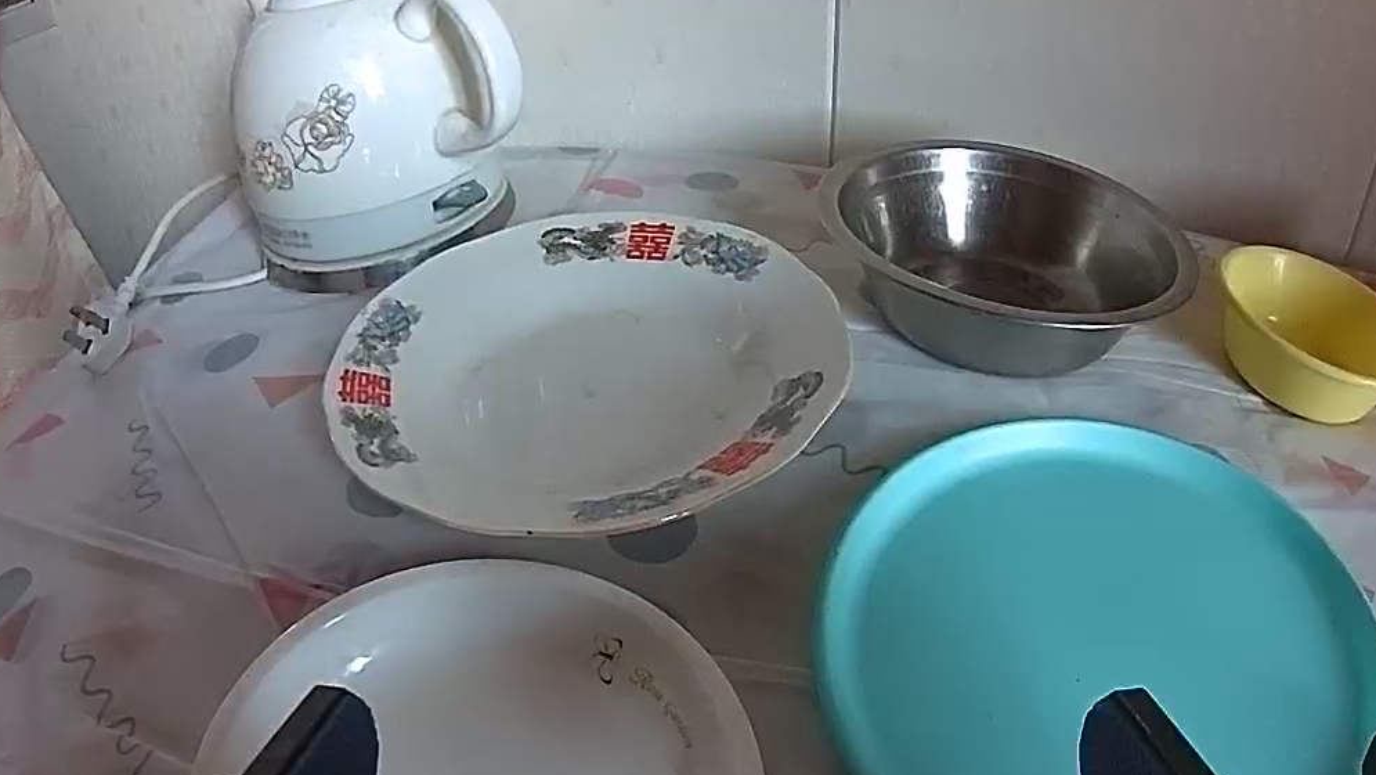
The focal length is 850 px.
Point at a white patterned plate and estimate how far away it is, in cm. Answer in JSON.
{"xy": [575, 372], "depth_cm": 35.1}
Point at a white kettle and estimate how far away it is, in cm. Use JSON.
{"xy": [368, 116], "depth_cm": 36.0}
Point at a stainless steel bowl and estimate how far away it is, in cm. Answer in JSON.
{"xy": [1006, 260], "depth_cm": 41.9}
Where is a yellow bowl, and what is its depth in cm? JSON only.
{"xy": [1328, 372], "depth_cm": 29.7}
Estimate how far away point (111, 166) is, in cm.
55.8
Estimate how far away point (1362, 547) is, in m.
0.27
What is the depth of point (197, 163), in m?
0.56
